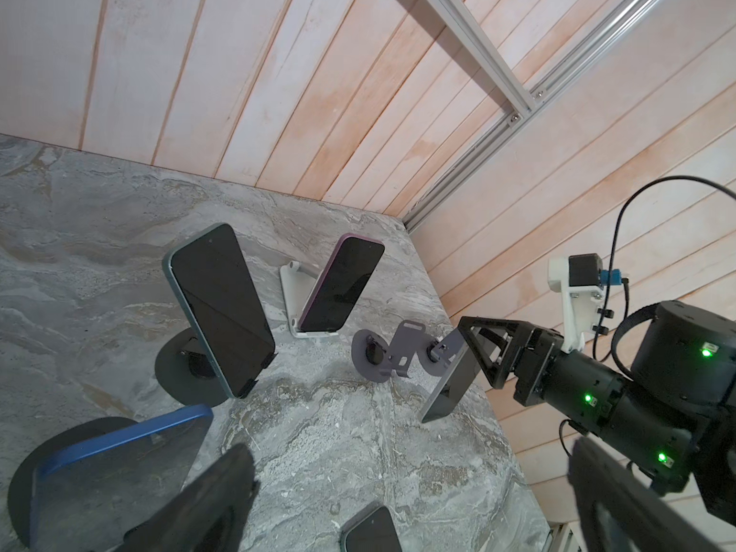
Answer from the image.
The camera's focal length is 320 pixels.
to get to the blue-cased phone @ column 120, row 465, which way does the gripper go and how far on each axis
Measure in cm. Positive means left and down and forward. (+14.7, +6.7, +4.7)
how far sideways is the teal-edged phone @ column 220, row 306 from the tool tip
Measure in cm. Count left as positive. +16.4
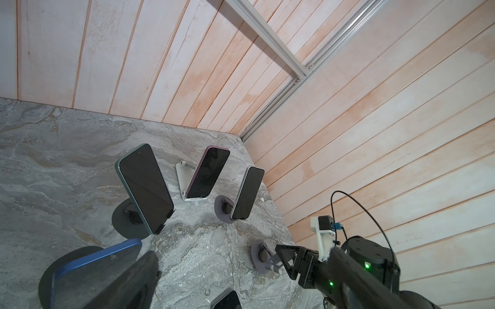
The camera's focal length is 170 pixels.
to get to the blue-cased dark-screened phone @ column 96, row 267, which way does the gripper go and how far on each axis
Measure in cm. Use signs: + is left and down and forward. (+14.2, +7.7, +4.8)
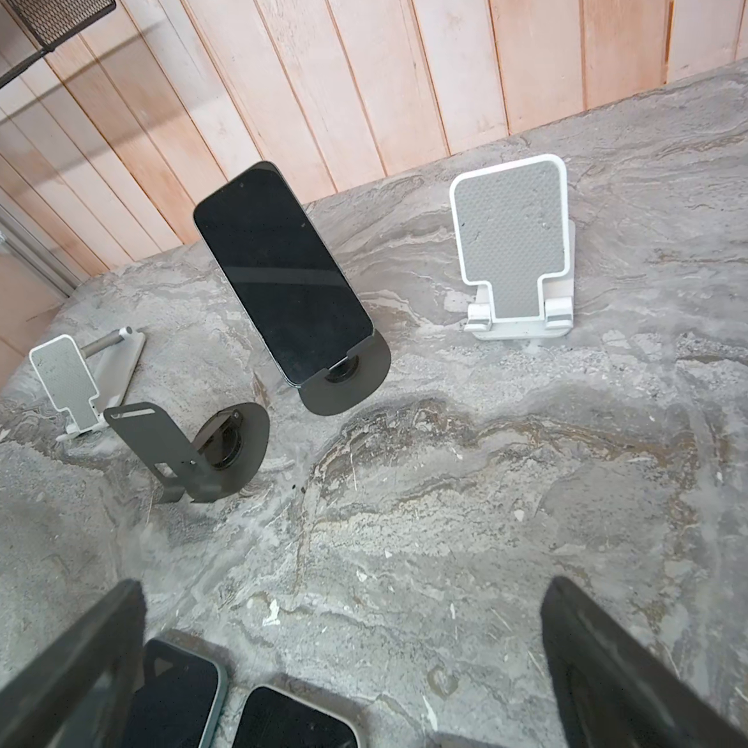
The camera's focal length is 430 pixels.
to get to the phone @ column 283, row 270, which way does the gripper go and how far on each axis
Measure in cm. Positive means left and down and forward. (+3.7, -0.5, +23.0)
